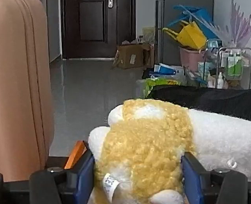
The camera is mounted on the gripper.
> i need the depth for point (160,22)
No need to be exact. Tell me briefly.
2.7 m.
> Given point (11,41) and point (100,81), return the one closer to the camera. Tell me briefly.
That would be point (11,41).
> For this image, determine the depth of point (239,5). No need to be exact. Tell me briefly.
I'd say 2.0 m.
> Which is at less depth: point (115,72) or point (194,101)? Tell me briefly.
It looks like point (194,101) is nearer.
